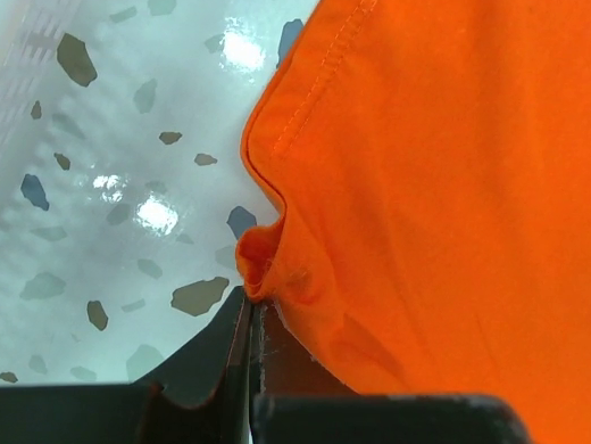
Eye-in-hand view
The range from the camera to the orange hem seen at (476, 154) is one hundred eighty-four millimetres.
The photo places pixel (169, 299) at a depth of one hundred eighty-nine millimetres.
The range from the camera to pixel (301, 306) is one hundred seventy-six millimetres.
Seen from the camera, pixel (439, 370) lies at a depth of two hundred two millimetres.
The camera's distance to pixel (53, 71) comes out to one hundred sixty-nine millimetres.
The camera depth at pixel (144, 233) is one hundred eighty-three millimetres.
Along the camera's viewing axis, pixel (140, 146) is one hundred seventy-seven millimetres out.
